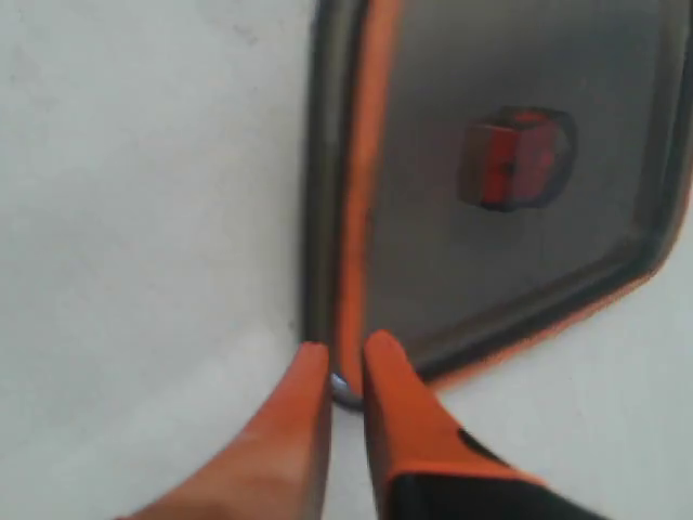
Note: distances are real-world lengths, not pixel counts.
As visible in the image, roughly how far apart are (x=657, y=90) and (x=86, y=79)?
25.4 cm

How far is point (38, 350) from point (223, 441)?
2.41 inches

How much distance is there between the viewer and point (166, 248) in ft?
0.495

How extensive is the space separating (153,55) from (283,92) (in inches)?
1.51

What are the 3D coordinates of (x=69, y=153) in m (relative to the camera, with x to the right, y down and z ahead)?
(-0.069, -0.021, 0.135)

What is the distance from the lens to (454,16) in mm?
188

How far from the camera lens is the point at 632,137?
258 mm

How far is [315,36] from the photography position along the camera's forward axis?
16.3cm

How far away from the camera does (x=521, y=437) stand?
25.1 cm

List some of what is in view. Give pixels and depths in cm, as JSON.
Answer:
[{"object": "lid", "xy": [487, 238], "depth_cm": 21.3}]

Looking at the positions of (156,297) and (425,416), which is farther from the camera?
(156,297)

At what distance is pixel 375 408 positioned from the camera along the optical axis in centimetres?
9.9

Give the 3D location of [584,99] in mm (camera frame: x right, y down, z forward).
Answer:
(105, -60, 235)

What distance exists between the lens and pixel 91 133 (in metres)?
0.137

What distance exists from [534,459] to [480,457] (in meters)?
0.216

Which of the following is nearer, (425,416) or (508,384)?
(425,416)

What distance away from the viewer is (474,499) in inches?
2.42
